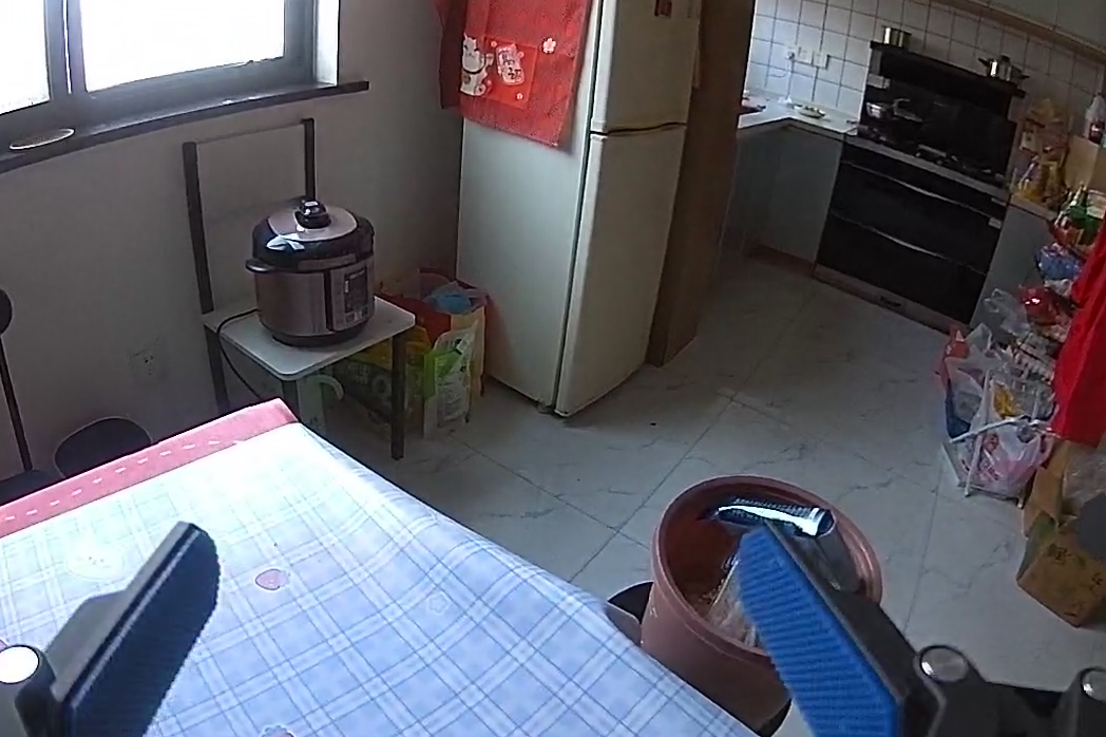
Which way the bin @ (703,644) moves to reach the pressure cooker, left or right in the image: left.
depth from camera, the pressure cooker vs the bin @ (703,644): farther
compared to the cream fridge @ (587,169), the pressure cooker is more to the left in this shot.
Vertical direction of the bin @ (703,644) from the cream fridge @ (587,169) in the frame: down
toward the cream fridge @ (587,169), the camera-relative depth direction for the bin @ (703,644): farther
Toward the pressure cooker, the bin @ (703,644) must move in the image in this vertical direction: up.
